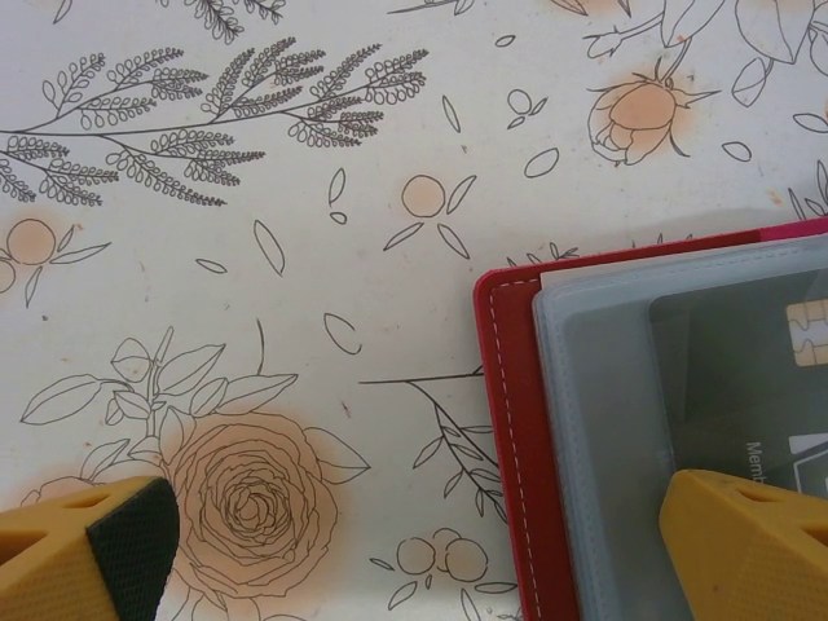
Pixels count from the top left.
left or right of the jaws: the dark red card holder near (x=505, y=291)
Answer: For the dark red card holder, it's right.
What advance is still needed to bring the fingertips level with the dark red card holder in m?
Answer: Approx. 0.025 meters.
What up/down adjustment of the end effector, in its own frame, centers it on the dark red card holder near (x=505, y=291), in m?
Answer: You'd move 0.031 meters up.
